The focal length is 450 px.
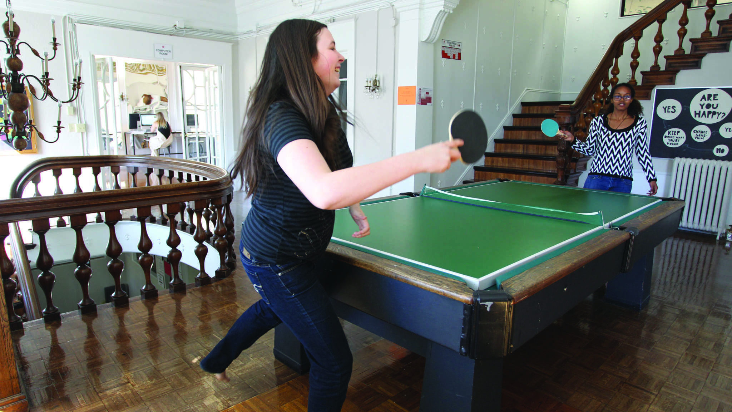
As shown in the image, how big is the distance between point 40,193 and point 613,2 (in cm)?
925

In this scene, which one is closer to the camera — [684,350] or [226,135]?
[684,350]

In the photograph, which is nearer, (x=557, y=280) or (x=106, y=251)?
(x=557, y=280)

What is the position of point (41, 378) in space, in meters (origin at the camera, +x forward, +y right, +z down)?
(2.06, -1.49, 0.79)

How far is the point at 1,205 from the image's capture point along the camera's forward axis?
214cm

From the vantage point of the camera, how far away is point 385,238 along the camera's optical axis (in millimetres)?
1939

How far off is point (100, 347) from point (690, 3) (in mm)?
7089

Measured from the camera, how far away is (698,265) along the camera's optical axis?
4.18 metres

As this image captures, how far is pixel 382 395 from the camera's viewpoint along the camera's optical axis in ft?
6.79

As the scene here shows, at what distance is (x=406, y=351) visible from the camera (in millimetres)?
2494

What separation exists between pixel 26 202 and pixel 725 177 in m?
6.58

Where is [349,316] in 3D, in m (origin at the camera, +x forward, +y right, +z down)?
(2.03, -0.08, 0.50)

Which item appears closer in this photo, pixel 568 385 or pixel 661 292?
pixel 568 385

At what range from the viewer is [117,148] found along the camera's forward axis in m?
7.10

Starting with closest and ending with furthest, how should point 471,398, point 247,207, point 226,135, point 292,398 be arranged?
point 471,398 < point 292,398 < point 247,207 < point 226,135

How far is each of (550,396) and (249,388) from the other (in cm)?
139

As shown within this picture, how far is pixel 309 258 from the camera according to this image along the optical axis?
1.46 m

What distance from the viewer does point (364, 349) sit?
2510 millimetres

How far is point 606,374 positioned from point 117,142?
23.7 ft

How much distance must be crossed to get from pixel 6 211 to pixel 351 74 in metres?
5.12

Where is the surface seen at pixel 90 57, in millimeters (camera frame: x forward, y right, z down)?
(6859, -4214, -2270)

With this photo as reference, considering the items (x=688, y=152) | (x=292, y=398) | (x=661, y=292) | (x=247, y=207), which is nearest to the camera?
(x=292, y=398)

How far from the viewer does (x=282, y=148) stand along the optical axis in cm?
116
